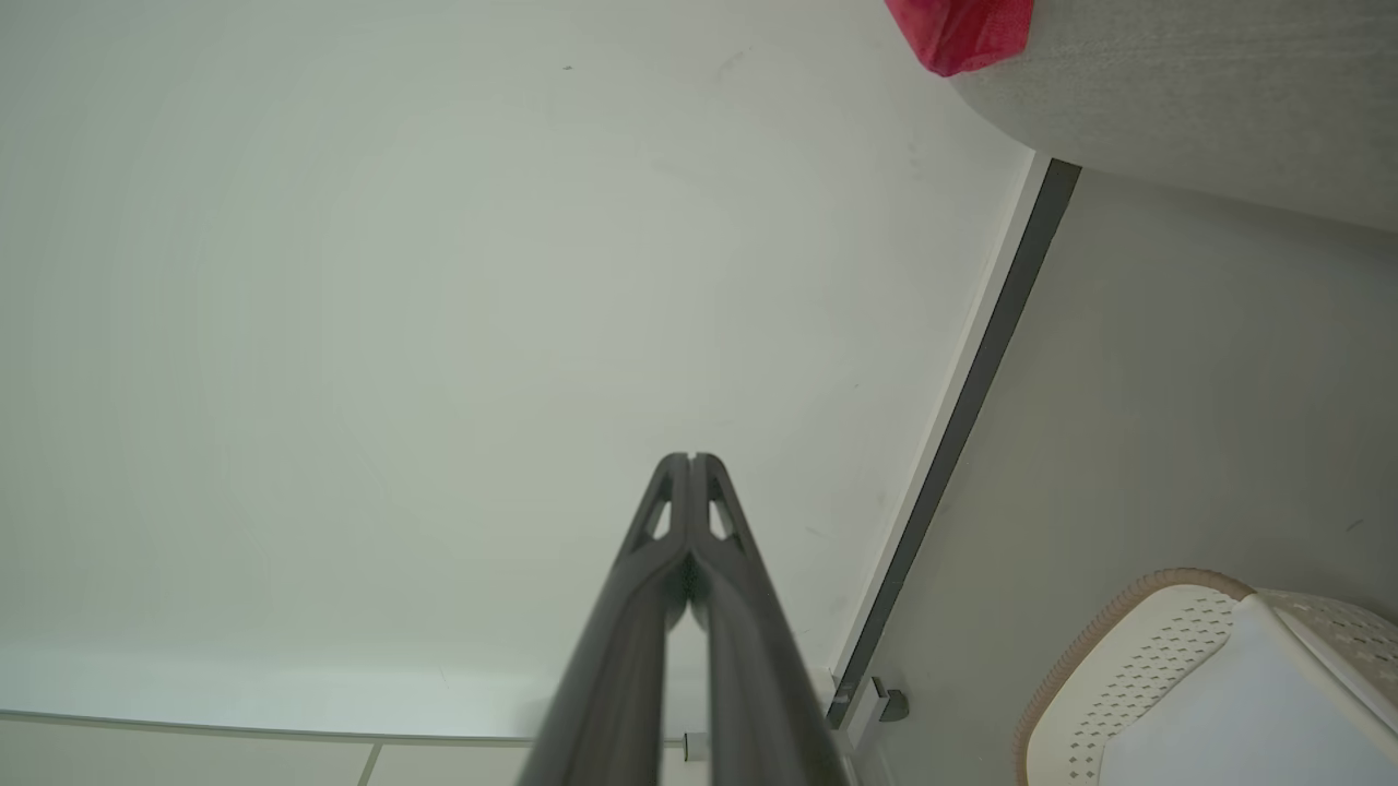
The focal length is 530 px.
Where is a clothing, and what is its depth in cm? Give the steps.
Position in the image: (961, 34)
Opposite edges: (905, 38), (1027, 38)
Apparent span = 1027 - 905 = 122 px
Physical span: about 5.9 cm
Depth = focal length * physical span / apparent span = 530 * 5.9 / 122 = 25.6 cm
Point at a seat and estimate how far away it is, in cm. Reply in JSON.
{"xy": [1203, 98], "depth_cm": 18.5}
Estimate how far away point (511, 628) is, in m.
0.972
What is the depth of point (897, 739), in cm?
95.3
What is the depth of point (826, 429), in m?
0.784
